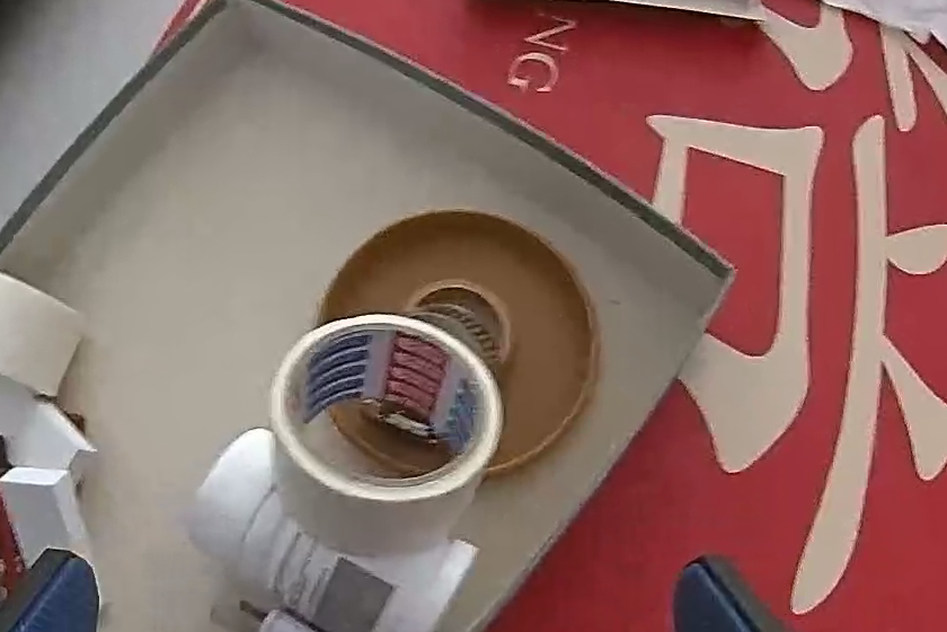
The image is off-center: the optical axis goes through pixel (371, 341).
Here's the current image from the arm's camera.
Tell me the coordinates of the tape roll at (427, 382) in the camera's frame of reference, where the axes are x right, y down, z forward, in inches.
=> [0.5, 0.3, 7.1]
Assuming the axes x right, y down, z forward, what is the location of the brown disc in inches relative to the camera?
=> [1.1, -1.0, 8.2]
